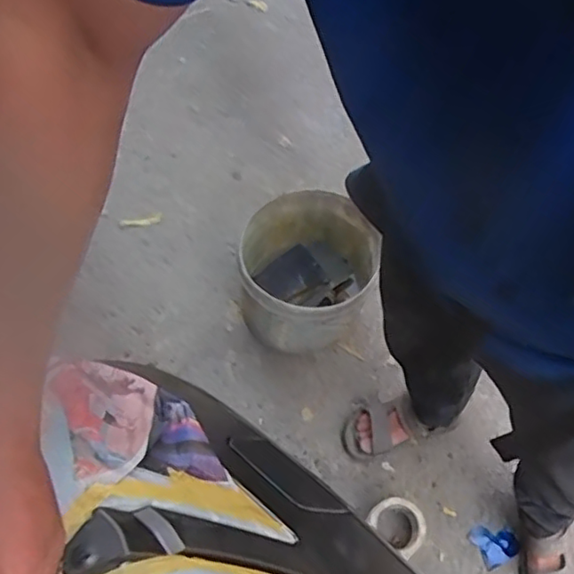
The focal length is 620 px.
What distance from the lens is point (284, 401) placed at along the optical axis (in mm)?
1244

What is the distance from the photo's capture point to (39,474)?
354mm

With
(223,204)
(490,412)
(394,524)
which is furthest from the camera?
(223,204)

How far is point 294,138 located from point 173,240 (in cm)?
47.1

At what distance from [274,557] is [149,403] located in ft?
0.587

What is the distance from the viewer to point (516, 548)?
112.6 cm

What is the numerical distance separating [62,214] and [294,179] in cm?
125.0

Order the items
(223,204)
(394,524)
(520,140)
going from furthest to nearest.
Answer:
(223,204)
(394,524)
(520,140)

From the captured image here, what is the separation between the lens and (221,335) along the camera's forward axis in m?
1.302

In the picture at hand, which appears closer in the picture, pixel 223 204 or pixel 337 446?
pixel 337 446

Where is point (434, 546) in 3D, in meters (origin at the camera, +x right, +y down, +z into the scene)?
(0.277, 0.485, 1.123)

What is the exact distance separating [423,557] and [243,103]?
1.130 metres

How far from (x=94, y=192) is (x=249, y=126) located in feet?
4.169

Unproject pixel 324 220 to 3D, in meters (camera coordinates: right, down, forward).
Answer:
(0.079, -0.135, 1.270)

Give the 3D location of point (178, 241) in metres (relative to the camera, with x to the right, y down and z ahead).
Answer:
(-0.232, -0.098, 1.351)

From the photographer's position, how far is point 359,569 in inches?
23.49

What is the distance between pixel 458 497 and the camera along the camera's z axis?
3.860 feet

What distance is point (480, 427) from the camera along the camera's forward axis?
1250 mm

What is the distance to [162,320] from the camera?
130.4cm

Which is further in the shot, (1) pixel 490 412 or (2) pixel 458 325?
(1) pixel 490 412

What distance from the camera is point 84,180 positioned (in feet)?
1.144

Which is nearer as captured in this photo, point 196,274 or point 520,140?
point 520,140

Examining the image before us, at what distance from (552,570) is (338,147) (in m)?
1.092
